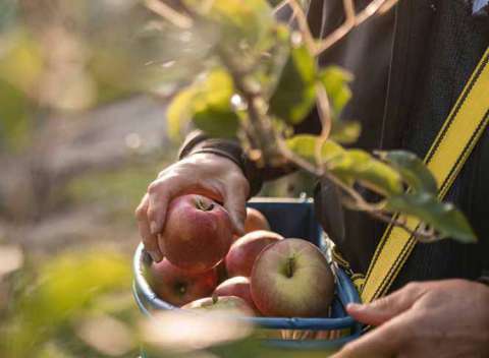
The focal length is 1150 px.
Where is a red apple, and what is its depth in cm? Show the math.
Position in the image: (291, 280)
Edge pixels: (253, 270), (333, 291)
Size in the image = √((333 − 253)² + (291 − 270)²) = 83 px
Actual size ≈ 7.9 cm
Depth = focal length × actual size ÷ size in the image = 1150 × 7.9 ÷ 83 = 109.5 cm
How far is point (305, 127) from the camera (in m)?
1.244
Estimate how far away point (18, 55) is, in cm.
56.5
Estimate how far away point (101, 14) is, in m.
0.562
